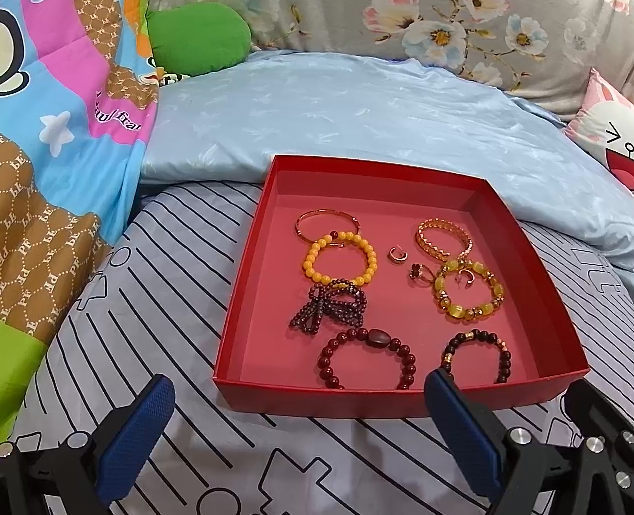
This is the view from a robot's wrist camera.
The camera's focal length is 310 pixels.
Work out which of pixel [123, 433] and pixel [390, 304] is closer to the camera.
pixel [123, 433]
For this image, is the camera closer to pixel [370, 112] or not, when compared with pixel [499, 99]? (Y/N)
Y
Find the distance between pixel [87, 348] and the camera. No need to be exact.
18 cm
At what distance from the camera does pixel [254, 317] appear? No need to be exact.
22 cm
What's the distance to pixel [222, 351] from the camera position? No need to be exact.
15 cm
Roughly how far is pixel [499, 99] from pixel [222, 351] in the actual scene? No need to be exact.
106 cm
